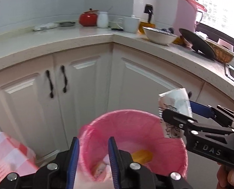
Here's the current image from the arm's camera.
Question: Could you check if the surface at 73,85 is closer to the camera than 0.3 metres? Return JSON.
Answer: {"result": false}

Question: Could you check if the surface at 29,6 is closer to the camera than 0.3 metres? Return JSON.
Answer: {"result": false}

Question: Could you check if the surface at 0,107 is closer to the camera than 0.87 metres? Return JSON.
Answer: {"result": true}

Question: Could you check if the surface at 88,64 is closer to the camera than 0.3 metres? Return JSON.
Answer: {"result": false}

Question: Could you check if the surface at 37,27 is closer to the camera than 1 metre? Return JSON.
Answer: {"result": true}

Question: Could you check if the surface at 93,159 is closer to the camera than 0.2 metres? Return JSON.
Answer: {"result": false}

